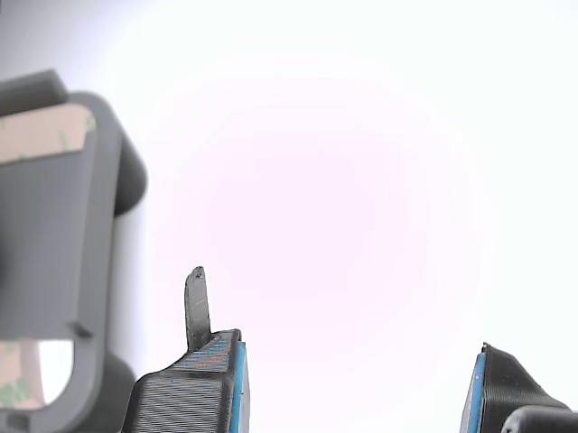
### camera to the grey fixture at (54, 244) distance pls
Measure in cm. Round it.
The grey fixture at (54, 244) sits about 26 cm away.

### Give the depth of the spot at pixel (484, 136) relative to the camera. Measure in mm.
Around 304 mm.

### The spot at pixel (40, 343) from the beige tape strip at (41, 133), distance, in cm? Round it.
About 10 cm.

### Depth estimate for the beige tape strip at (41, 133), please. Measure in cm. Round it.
27 cm from the camera.

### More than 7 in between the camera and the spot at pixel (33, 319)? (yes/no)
yes

